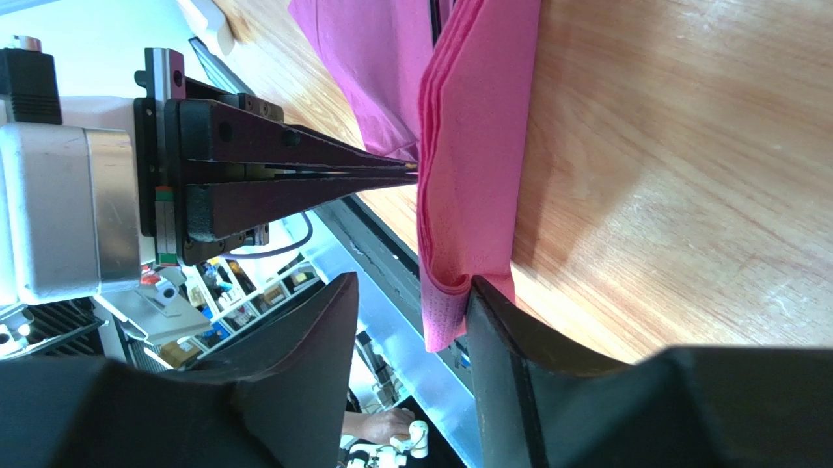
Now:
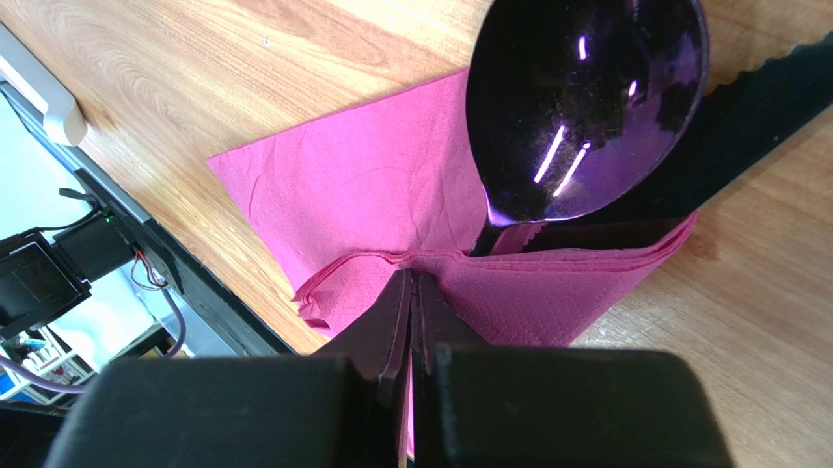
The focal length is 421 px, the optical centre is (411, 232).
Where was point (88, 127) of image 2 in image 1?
[235, 42]
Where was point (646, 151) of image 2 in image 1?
out of view
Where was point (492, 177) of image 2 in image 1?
out of view
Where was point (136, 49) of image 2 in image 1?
out of view
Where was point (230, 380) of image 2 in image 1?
on the gripper
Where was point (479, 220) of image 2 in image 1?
out of view
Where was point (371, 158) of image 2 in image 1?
out of view
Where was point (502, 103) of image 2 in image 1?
out of view
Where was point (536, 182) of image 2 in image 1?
out of view
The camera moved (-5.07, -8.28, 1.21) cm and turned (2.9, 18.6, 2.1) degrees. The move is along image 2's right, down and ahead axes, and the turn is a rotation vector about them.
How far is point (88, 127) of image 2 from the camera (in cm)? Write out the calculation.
Match in image 1: (235, 42)
Lens distortion: small
With the camera's turn undone = (235, 42) rotated by (-2.9, -18.6, -2.1) degrees = (40, 38)
Parallax in y = 38 - 127 = -89 px
Pixels from centre = 38 - 232 = -194 px
Depth = (focal length * move down - pixels from centre * move ahead) / parallax = (421 * (-8.28) - (-194) * 1.21) / (-89) = (-3485.88 - (-234.74)) / (-89) = -3251.14 / (-89) = 36.5 cm
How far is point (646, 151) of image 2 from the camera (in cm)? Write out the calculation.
Match in image 1: out of view, so can't triangulate
Depth by eye ≈ 7.2 cm
